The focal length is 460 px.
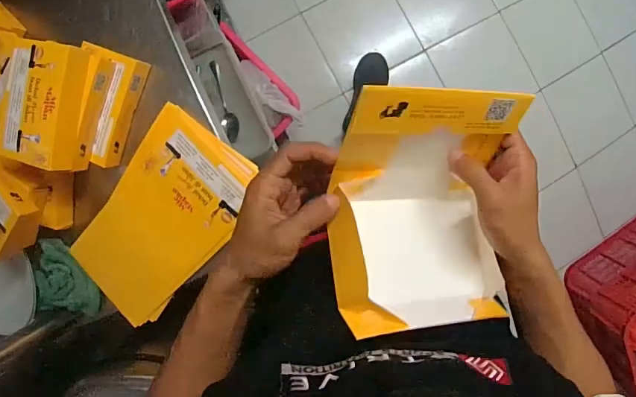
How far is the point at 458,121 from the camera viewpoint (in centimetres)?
35.1

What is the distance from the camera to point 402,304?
391mm

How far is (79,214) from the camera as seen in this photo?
25.79 inches

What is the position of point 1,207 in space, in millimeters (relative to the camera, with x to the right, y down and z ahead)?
(-413, 32, 496)

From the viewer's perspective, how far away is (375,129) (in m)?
0.345

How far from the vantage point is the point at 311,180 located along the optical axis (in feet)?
1.446

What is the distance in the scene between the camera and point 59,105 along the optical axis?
48.3 centimetres

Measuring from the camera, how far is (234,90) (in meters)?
0.988

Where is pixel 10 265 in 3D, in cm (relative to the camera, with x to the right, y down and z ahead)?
(-51.1, 13.7, 64.0)

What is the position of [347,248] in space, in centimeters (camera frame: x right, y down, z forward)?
(2.4, 4.2, 38.5)

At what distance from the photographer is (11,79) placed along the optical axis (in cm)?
47.7

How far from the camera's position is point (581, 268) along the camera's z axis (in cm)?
138.3
